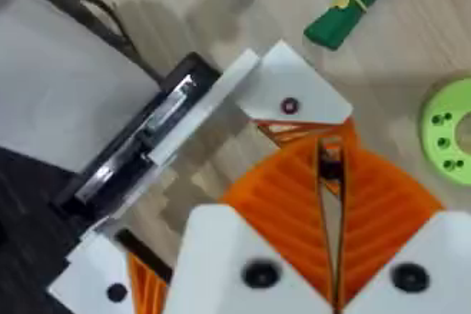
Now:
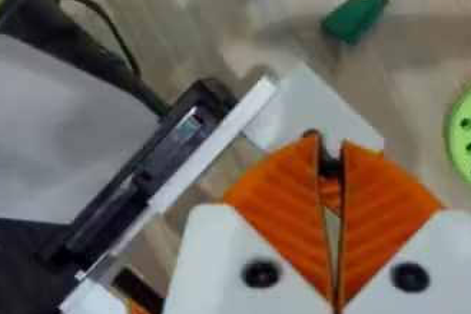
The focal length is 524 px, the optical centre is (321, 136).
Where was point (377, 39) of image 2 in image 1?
[355, 45]
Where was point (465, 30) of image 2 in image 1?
[434, 37]
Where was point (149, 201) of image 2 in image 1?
[150, 155]
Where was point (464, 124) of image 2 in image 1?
[435, 120]
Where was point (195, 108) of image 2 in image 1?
[189, 75]
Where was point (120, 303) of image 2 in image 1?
[122, 255]
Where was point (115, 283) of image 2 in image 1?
[117, 237]
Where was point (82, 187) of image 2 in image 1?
[92, 137]
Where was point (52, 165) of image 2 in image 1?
[69, 111]
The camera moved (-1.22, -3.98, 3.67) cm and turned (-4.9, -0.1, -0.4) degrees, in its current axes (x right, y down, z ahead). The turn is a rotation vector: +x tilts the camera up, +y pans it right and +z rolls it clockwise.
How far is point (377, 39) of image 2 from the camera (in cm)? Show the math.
In image 1: (355, 45)
Lens distortion: small
Corrected for the turn = (355, 45) rotated by (4.9, 0.1, 0.4) degrees = (357, -2)
Parallax in y = -2 - 39 = -41 px
Pixels from centre = -2 - 136 = -138 px
Depth = (focal length * move down - pixels from centre * move ahead) / parallax = (524 * (-3.98) - (-138) * 3.67) / (-41) = (-2085.52 - (-506.46)) / (-41) = -1579.06 / (-41) = 38.5 cm
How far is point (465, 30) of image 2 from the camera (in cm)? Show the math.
In image 1: (434, 37)
Lens distortion: small
Corrected for the turn = (434, 37) rotated by (4.9, 0.1, 0.4) degrees = (438, -10)
Parallax in y = -10 - 30 = -40 px
Pixels from centre = -10 - 136 = -146 px
Depth = (focal length * move down - pixels from centre * move ahead) / parallax = (524 * (-3.98) - (-146) * 3.67) / (-40) = (-2085.52 - (-535.82)) / (-40) = -1549.7 / (-40) = 38.7 cm
